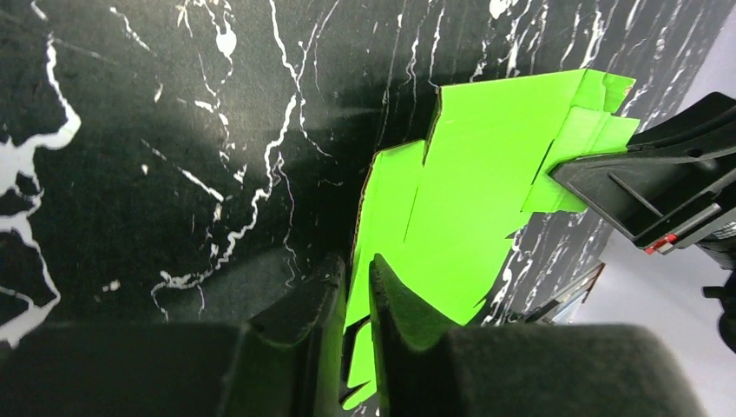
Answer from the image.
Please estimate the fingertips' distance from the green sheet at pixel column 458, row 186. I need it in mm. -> 79 mm
